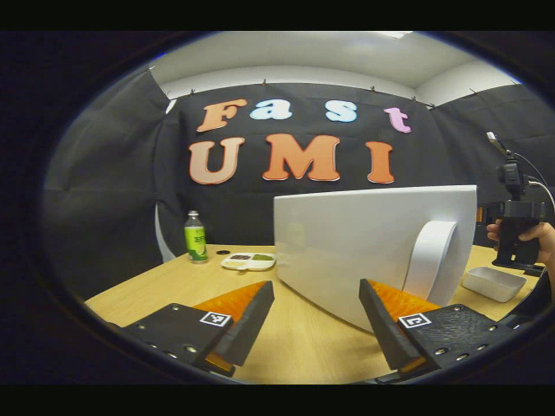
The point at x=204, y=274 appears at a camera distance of 455 millimetres.
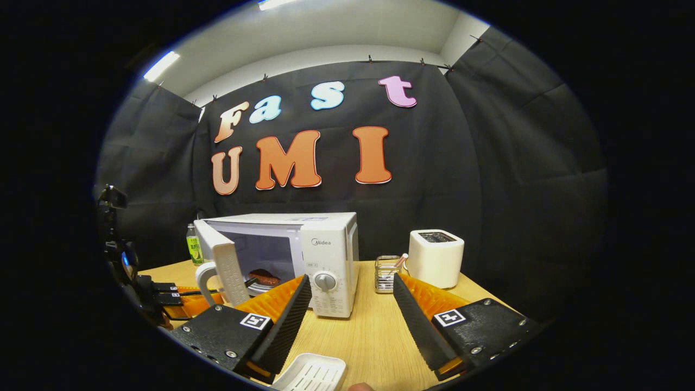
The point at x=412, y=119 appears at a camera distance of 719 millimetres.
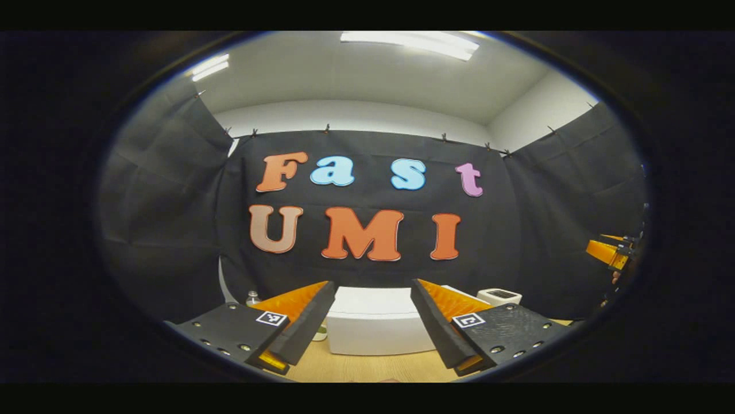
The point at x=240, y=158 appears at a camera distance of 922 millimetres.
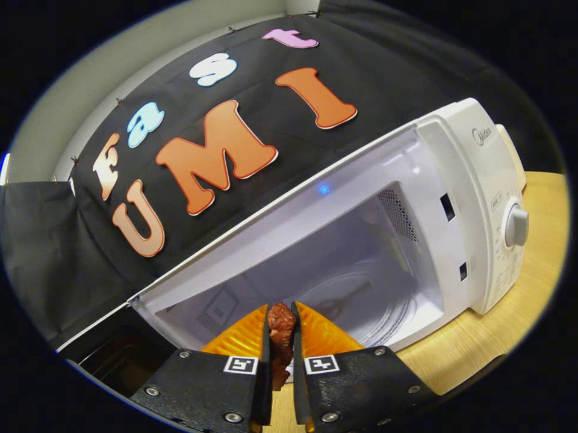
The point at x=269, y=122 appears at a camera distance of 521 millimetres.
